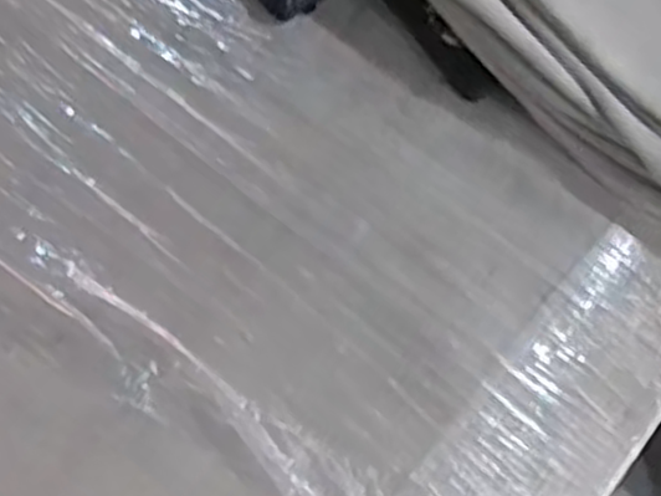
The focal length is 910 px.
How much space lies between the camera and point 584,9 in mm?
615

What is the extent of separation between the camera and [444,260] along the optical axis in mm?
599

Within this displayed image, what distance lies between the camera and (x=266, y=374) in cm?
56.7

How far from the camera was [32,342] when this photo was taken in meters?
0.574

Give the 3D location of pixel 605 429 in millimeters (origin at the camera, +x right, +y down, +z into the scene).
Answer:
(176, 117, 573)

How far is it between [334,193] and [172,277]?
0.121 metres

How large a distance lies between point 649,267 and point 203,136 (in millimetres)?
312

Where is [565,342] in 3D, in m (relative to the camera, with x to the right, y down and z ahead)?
(0.153, 0.062, 0.586)

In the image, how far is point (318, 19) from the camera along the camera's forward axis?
658mm

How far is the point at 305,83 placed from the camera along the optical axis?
644 mm

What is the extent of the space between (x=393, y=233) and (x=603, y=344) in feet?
0.507

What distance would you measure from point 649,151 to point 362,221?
190 millimetres

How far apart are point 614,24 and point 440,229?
0.566 ft

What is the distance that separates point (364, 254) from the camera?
0.599m

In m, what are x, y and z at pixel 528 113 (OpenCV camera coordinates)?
(0.132, -0.087, 0.623)

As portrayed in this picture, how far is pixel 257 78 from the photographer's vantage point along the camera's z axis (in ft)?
2.129

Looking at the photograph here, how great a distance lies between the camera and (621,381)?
58.4 cm
